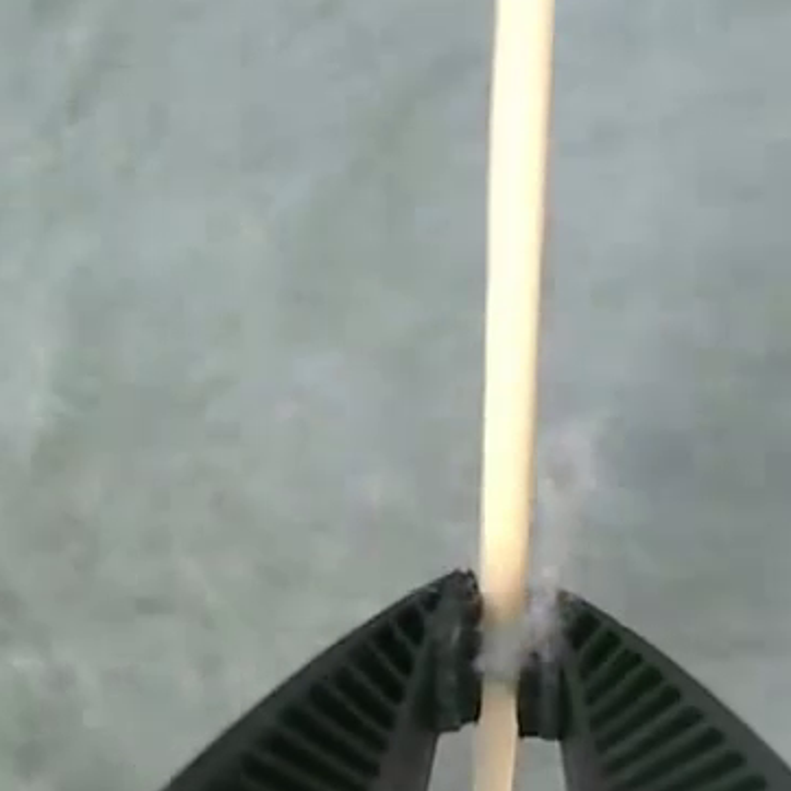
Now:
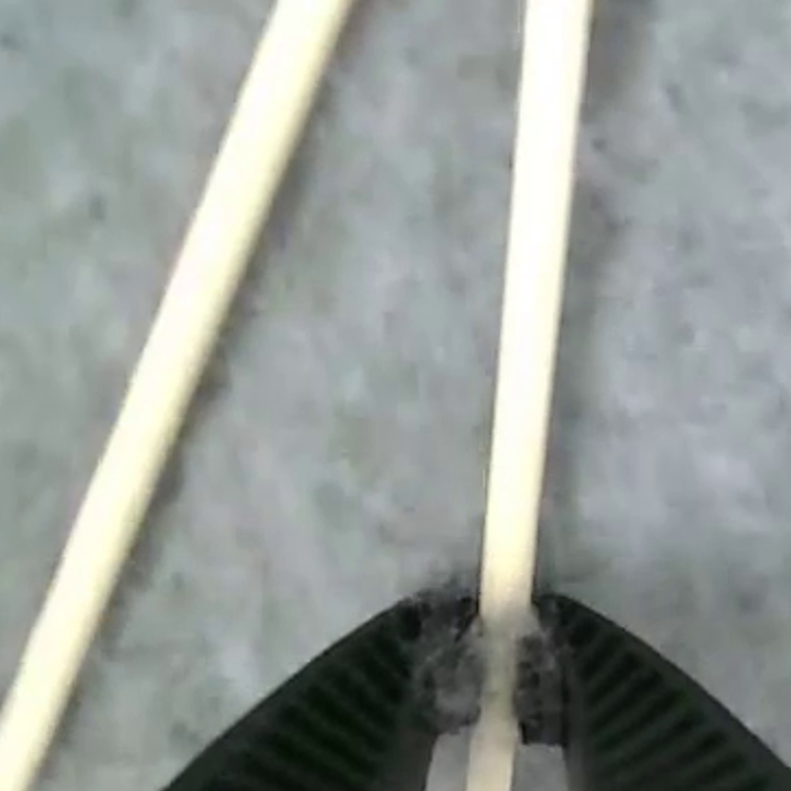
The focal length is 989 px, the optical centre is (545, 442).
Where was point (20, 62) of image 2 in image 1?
out of view
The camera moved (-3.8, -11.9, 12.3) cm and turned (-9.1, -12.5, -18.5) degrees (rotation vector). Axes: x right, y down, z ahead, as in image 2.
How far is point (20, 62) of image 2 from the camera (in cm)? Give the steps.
In image 1: out of view, so can't triangulate
Depth by eye ≈ 9.7 cm
